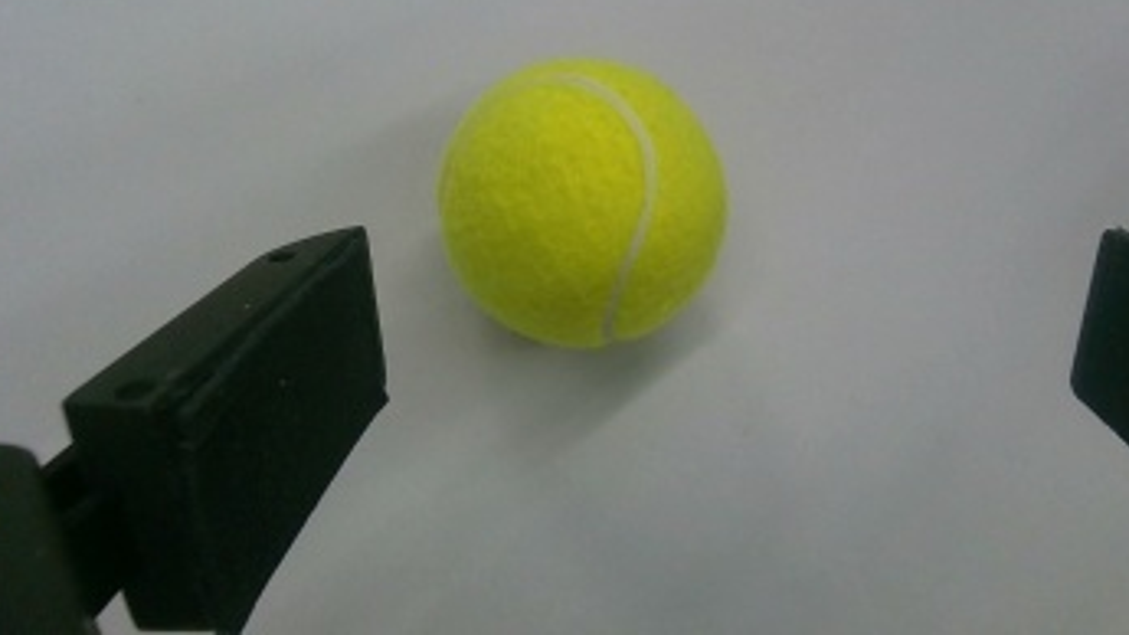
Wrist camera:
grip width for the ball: 6.1 centimetres
